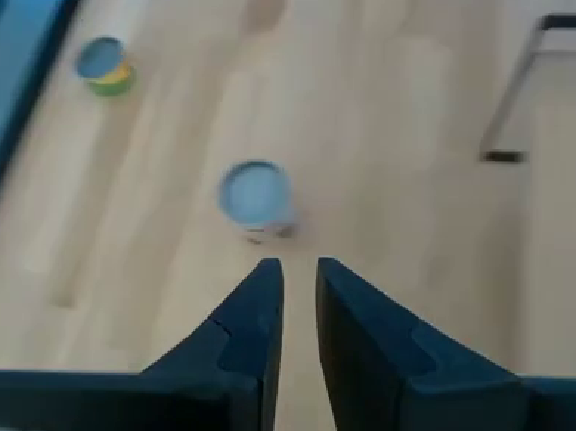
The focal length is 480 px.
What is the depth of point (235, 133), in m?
0.520
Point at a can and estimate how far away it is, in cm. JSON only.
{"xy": [254, 195], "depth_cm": 42.8}
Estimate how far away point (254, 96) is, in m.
0.532
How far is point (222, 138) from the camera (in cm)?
52.1
